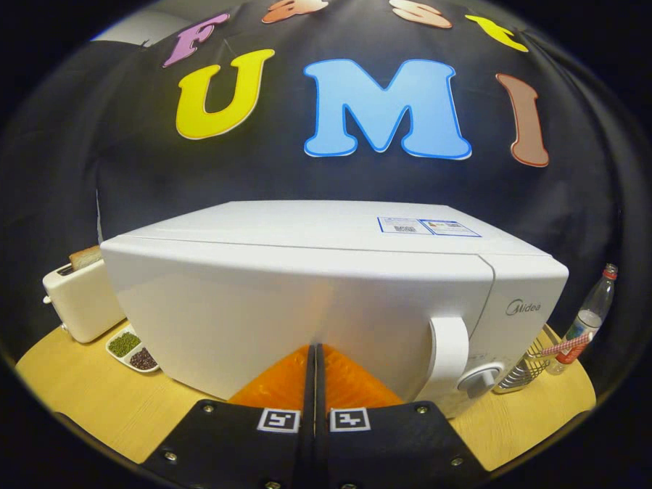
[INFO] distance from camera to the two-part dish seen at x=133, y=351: 27.8 cm.
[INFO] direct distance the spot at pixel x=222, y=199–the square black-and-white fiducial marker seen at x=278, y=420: 57.8 cm.
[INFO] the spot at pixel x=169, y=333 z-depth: 16.6 cm.
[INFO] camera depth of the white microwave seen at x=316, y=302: 12.1 cm.
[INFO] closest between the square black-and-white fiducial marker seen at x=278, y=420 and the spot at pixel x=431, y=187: The square black-and-white fiducial marker seen at x=278, y=420.
